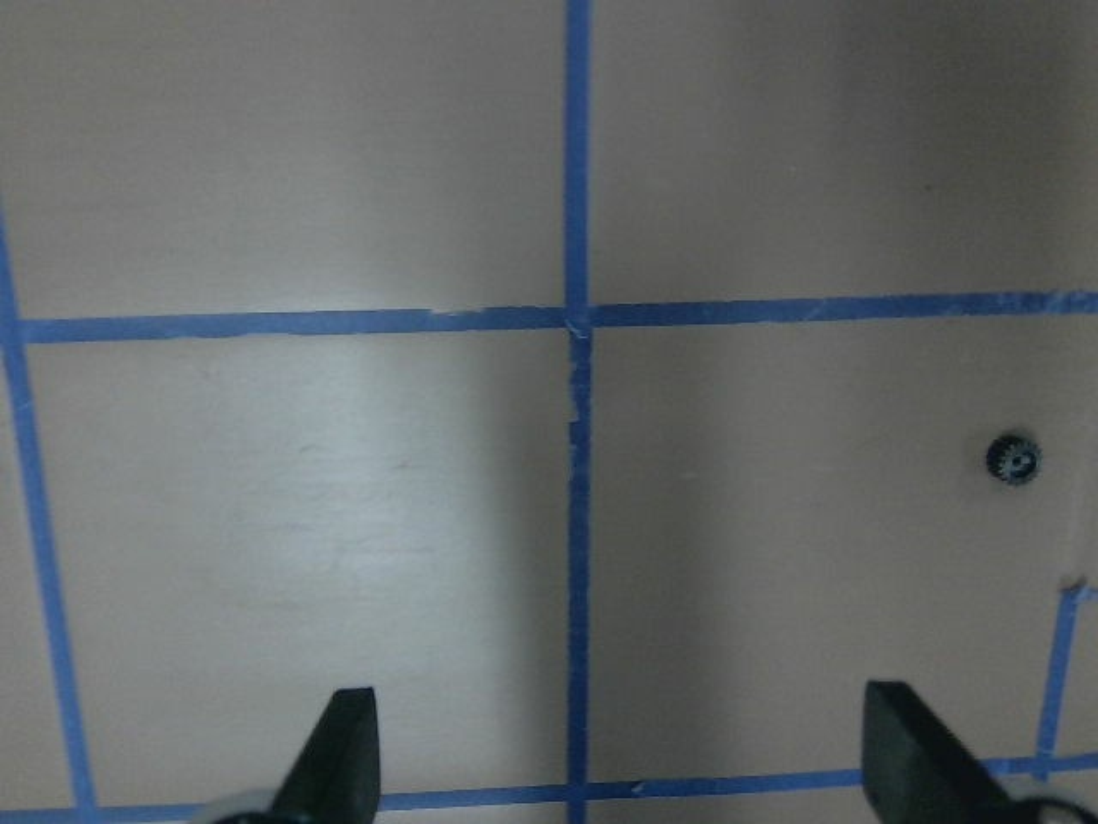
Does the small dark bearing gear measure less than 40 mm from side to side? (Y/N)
Y
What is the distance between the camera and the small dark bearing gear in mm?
365 mm
